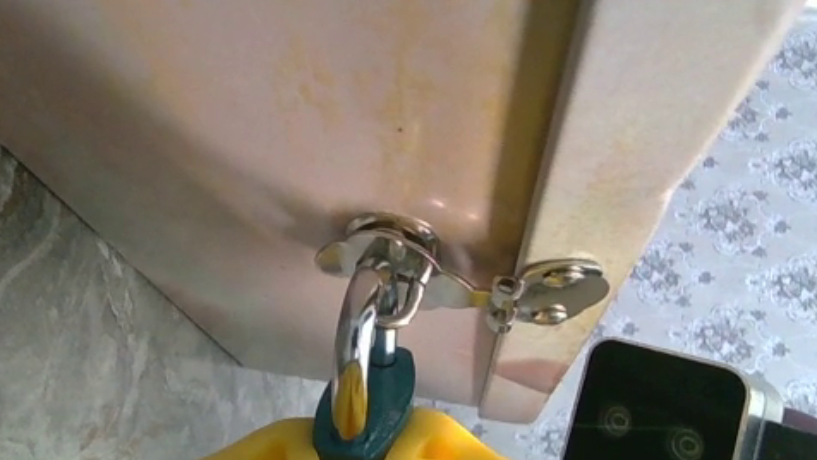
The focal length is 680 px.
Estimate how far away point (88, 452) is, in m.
0.125
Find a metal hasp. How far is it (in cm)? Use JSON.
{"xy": [556, 290], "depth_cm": 8.7}
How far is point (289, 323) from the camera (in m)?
0.144
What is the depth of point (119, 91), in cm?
7.2
